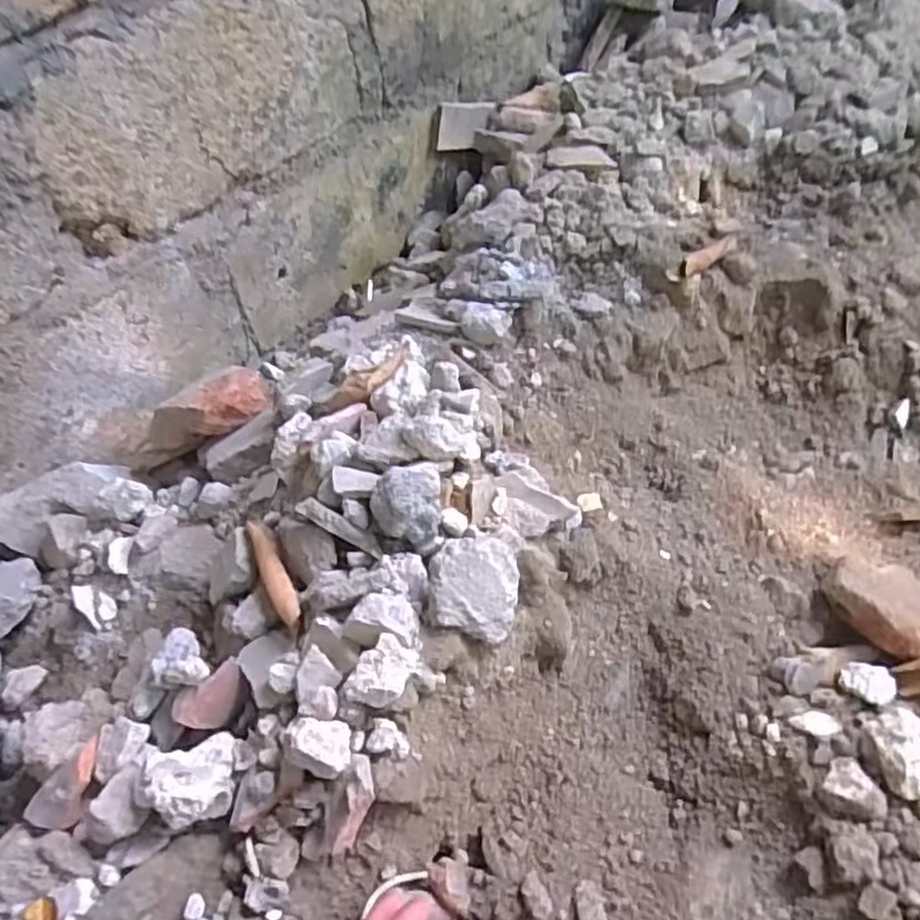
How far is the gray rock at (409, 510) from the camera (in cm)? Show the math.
Edge pixels: (415, 463), (415, 547)
Actual size: about 6.1 cm
Size in the image = 547 - 463 = 84 px
Focal length: about 710 px
Distance = focal length * actual size / size in the image = 710 * 6.1 / 84 = 51.6 cm
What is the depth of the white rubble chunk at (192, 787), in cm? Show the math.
Edge pixels: (136, 787), (235, 786)
Actual size: about 6.7 cm
Size in the image = sqrt((235 - 136)^2 + (787 - 786)^2) = 99 px
Distance = focal length * actual size / size in the image = 710 * 6.7 / 99 = 48.1 cm
